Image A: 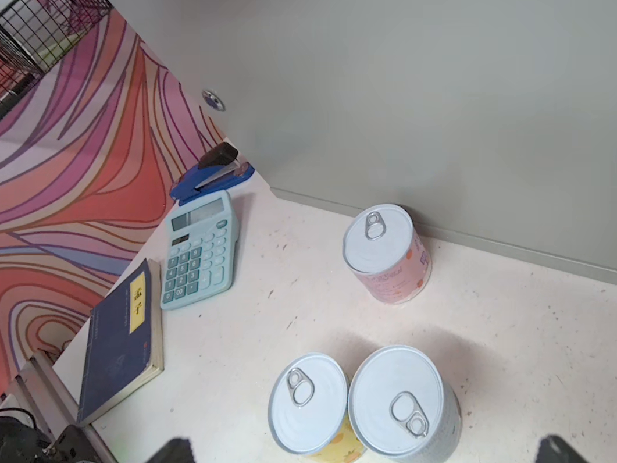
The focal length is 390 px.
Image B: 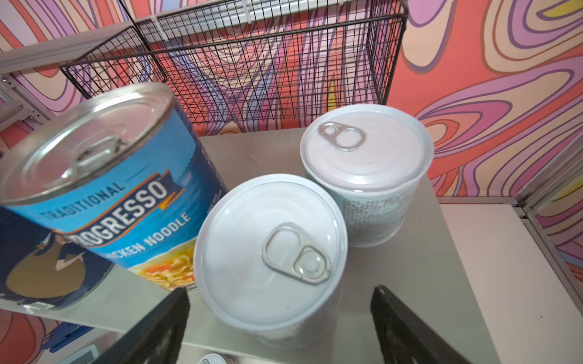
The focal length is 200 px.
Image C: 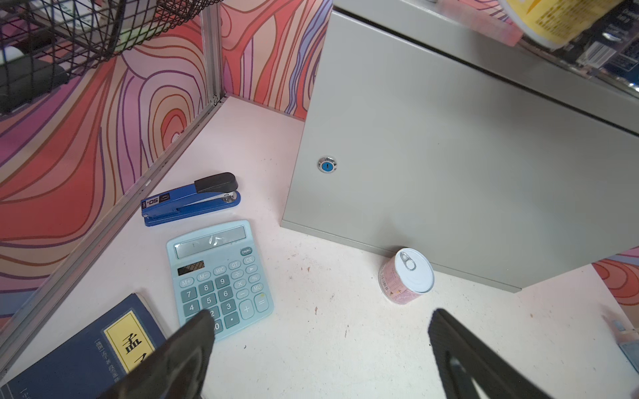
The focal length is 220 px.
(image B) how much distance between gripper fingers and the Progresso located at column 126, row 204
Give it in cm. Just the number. 7.7
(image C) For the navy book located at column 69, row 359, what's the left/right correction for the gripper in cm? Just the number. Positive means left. 27.8
